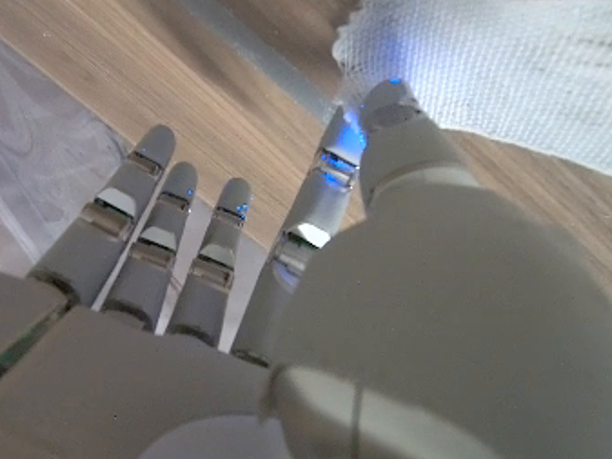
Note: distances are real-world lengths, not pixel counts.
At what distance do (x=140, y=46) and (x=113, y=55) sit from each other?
4.1 cm

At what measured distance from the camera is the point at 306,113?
198 mm

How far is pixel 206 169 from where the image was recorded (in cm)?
33.0

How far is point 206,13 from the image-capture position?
172 millimetres

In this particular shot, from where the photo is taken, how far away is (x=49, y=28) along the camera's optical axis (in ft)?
0.856

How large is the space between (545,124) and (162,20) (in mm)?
163

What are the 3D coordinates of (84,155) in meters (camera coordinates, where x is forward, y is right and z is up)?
(0.362, -0.218, 0.069)

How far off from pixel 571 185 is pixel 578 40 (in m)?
0.056

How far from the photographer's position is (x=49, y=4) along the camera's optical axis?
23.2 cm

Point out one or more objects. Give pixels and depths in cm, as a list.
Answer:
- bandage [569, 75]: 12.7 cm

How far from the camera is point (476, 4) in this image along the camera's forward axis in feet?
0.397

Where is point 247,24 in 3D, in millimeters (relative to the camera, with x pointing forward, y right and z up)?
(166, -25, 78)

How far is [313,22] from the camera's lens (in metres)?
0.151

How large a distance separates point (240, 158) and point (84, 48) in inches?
5.22

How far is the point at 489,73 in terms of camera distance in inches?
5.35

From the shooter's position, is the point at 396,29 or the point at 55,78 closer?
the point at 396,29

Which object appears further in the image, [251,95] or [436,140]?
[251,95]

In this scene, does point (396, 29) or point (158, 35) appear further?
point (158, 35)
